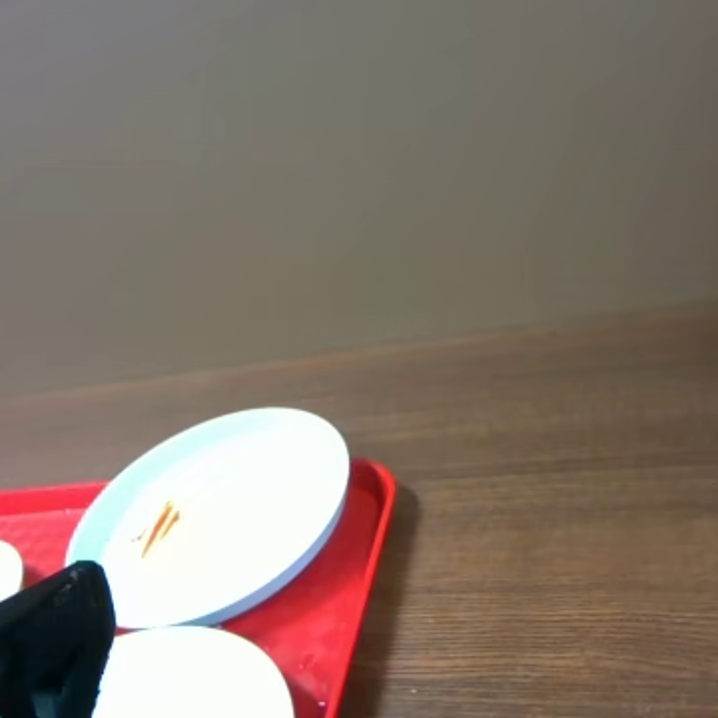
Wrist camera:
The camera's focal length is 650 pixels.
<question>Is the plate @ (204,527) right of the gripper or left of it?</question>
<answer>left</answer>
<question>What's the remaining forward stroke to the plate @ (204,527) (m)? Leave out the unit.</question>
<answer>0.263</answer>
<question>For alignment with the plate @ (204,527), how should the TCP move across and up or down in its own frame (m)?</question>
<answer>0.144 to the left, 0.204 down</answer>
